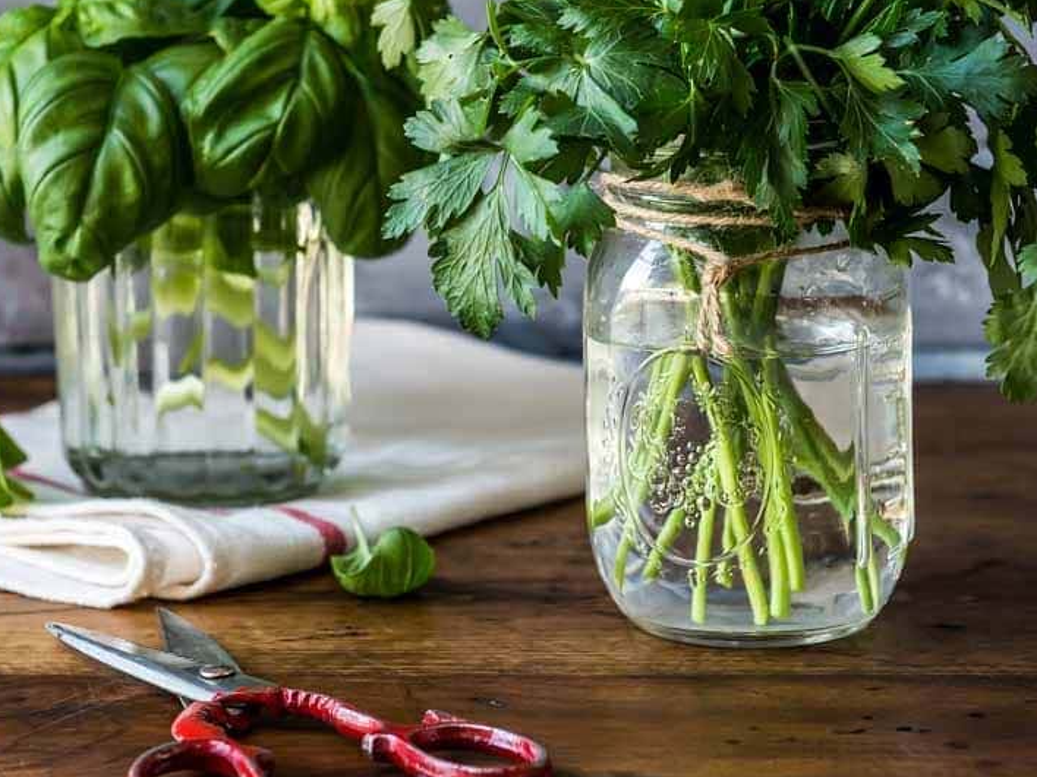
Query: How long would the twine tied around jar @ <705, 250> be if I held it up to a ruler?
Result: 6.4 cm.
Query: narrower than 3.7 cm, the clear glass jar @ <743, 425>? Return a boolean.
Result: False
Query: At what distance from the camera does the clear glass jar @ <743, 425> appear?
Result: 79.8 cm.
